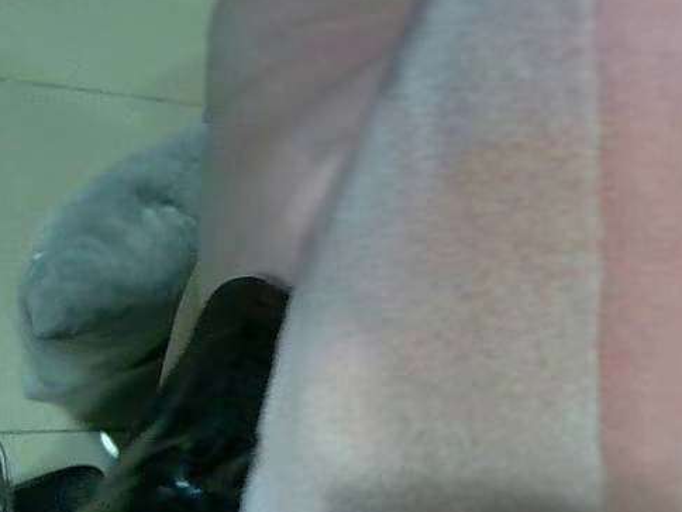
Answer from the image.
(1) How far is point column 440, row 337 from where the picture was taken?
Solution: 54 mm
(2) How far is point column 48, row 322 from where the picture was taken?
Solution: 435 mm
(3) How far is point column 223, row 389 from where the picture was taken?
Solution: 63 mm
